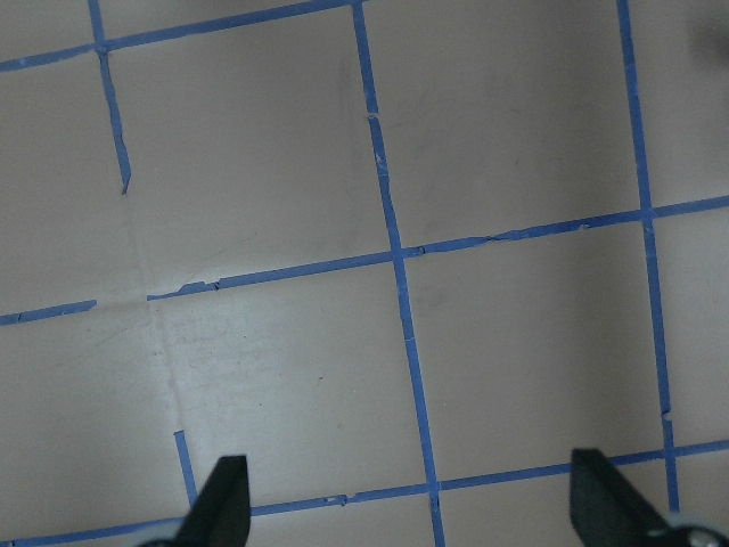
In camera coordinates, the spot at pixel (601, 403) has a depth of 528 mm.
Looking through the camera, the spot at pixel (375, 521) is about 550 mm away.
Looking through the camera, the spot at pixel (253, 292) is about 524 mm away.
